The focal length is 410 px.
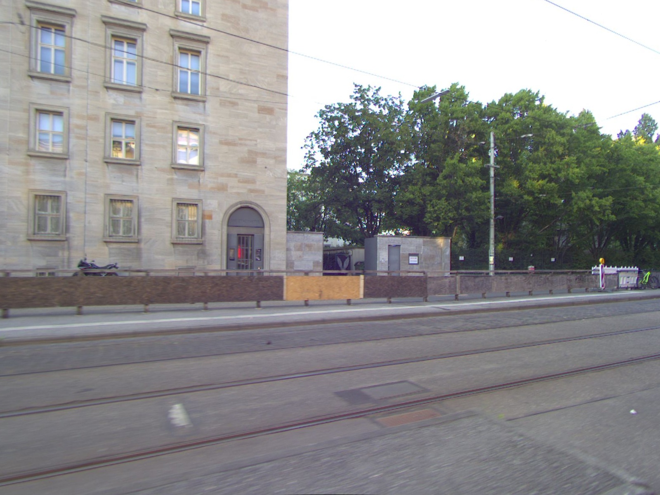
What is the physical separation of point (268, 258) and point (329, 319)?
15.7 m

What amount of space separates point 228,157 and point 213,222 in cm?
382

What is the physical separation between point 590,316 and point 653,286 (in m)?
14.2

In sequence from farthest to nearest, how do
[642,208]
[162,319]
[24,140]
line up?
[642,208] → [24,140] → [162,319]

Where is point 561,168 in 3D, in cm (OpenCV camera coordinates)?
(1679, -550, 2939)

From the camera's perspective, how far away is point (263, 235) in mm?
24671

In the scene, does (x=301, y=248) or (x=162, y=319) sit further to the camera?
(x=301, y=248)

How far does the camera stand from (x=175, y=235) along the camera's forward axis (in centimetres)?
2289

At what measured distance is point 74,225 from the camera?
21.2m

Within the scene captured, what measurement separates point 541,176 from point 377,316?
79.8 ft

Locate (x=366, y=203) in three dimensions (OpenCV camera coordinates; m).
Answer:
(3.15, -3.57, 34.74)

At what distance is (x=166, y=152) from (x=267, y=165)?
5.74 metres

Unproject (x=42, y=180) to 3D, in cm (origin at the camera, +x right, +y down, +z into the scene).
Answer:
(-1461, -326, 2075)

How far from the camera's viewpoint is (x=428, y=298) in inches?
543

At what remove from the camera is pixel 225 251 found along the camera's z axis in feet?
79.2

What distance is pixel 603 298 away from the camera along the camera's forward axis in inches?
610

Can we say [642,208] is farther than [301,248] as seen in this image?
Yes

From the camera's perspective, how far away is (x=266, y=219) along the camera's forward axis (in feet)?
81.2

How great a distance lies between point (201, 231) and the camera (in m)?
23.4

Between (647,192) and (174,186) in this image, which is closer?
(174,186)

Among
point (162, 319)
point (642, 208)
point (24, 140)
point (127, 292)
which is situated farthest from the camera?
point (642, 208)

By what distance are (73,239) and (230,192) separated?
8.41 meters

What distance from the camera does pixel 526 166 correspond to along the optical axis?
30.0 metres
